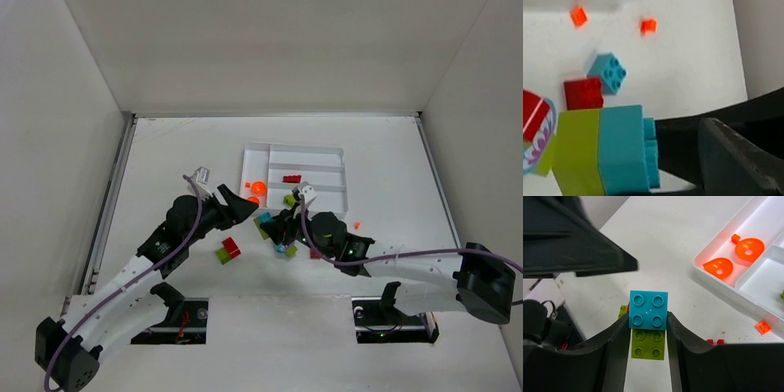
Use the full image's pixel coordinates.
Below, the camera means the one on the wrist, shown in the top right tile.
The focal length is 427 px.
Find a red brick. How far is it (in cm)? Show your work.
Pixel: (583, 93)
Edge pixels: (564, 96), (602, 91)
Size in pixels = √((602 − 564)² + (96 − 91)²) = 38 px
Real size ≈ 3.7 cm
Depth = focal length × real size ÷ size in pixels = 427 × 3.7 ÷ 38 = 41.6 cm
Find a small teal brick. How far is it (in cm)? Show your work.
Pixel: (608, 72)
Edge pixels: (594, 59), (620, 86)
Size in pixels = √((620 − 594)² + (86 − 59)²) = 37 px
Real size ≈ 3.8 cm
Depth = focal length × real size ÷ size in pixels = 427 × 3.8 ÷ 37 = 43.9 cm
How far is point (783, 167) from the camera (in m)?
0.098
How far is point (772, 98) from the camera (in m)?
0.217
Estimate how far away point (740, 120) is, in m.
0.214
